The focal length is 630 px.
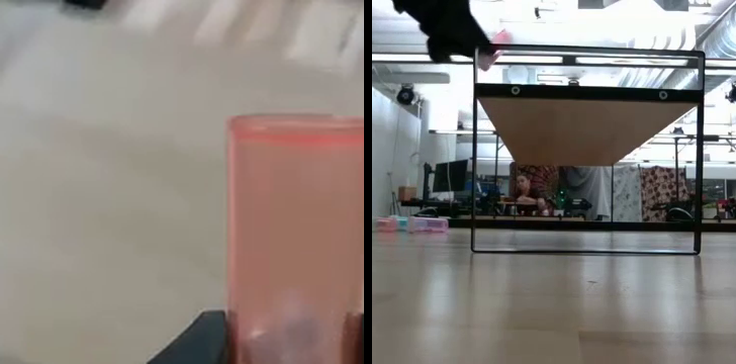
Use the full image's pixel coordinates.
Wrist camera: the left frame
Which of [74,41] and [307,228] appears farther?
[74,41]

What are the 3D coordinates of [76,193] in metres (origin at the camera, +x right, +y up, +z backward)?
(-0.045, -0.005, -0.273)

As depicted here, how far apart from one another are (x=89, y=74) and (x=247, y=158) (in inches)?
9.58

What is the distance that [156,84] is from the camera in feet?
1.04

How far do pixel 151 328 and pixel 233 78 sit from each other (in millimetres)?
142

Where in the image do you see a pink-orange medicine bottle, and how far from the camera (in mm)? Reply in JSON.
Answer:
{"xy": [301, 212], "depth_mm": 90}

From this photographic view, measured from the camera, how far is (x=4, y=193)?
27.6cm

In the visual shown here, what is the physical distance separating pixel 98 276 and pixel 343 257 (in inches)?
6.55

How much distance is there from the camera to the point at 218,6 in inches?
23.90

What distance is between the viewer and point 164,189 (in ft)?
0.89

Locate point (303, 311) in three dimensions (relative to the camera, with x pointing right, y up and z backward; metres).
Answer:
(0.018, -0.019, -0.092)

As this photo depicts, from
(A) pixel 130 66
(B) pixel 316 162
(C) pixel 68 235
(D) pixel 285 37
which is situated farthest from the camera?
(D) pixel 285 37

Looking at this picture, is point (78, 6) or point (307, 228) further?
point (78, 6)

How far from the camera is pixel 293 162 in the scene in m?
0.09

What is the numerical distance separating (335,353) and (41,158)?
21.6cm

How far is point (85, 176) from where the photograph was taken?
0.28 meters

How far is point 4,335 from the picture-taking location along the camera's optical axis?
233 mm

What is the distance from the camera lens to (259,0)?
0.61 m
